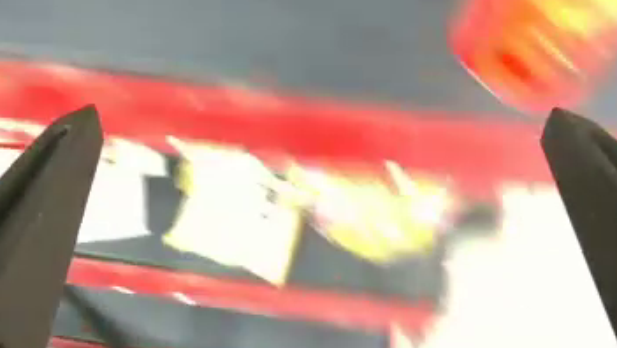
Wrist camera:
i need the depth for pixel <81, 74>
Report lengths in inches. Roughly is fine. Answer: It's 12 inches away.
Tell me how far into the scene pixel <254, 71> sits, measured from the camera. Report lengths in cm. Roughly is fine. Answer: About 31 centimeters from the camera.
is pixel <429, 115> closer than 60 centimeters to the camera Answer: Yes.
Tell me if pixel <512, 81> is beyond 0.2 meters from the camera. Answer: Yes.
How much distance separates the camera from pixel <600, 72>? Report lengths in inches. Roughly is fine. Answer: Roughly 13 inches from the viewpoint.
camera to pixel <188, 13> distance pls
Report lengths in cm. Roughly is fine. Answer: 32 centimeters or so.
